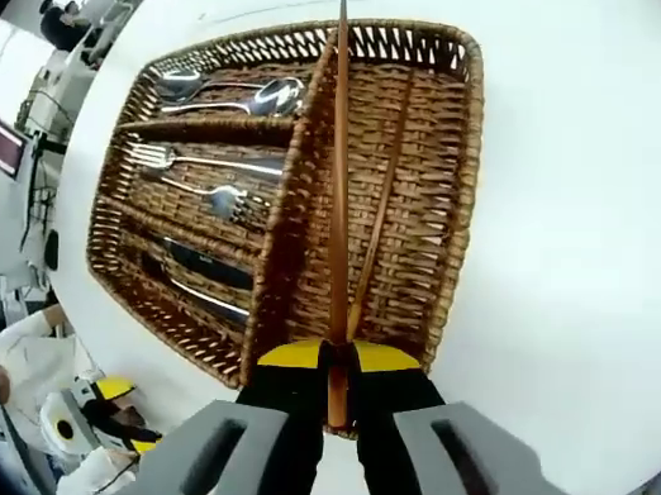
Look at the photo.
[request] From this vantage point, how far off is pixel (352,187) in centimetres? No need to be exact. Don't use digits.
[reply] sixteen centimetres
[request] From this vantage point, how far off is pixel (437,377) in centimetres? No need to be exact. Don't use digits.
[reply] fifteen centimetres
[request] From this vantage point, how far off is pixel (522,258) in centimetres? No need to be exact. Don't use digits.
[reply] fourteen centimetres
